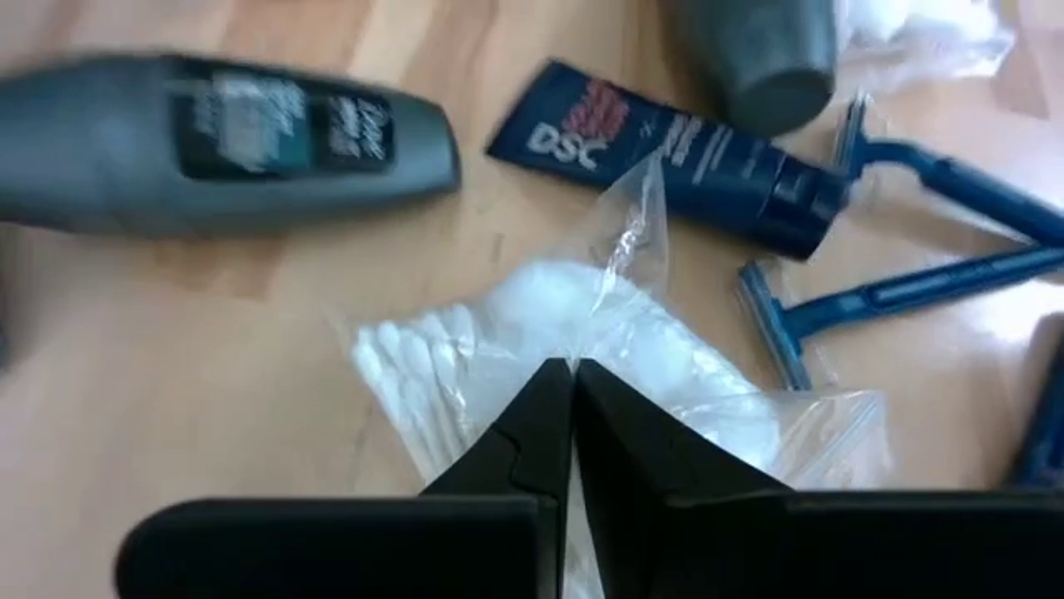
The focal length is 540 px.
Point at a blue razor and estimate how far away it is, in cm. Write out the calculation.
Location: (955, 180)
Edges: (842, 127), (1039, 244)
Size in the image = √((1039 − 842)² + (244 − 127)²) = 229 px
Actual size ≈ 7.7 cm
Distance = focal length × actual size / size in the image = 540 × 7.7 / 229 = 18.2 cm
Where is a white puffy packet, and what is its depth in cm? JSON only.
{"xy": [444, 365], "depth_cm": 14.4}
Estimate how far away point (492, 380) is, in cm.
14.4
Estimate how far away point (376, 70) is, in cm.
18.1
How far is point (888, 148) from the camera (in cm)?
17.9
